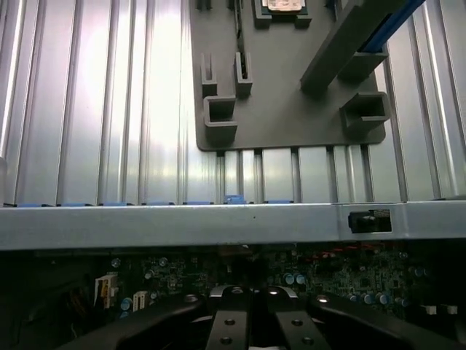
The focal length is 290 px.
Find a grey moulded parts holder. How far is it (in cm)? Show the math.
Position in the image: (366, 111)
Endpoints: (353, 97), (375, 127)
Apparent size = √((375 − 353)² + (127 − 97)²) = 37 px
Real size ≈ 3.9 cm
Distance from the camera = focal length × real size / apparent size = 290 × 3.9 / 37 = 30.6 cm
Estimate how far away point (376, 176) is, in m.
0.314
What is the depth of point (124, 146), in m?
0.301
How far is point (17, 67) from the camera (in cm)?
31.0
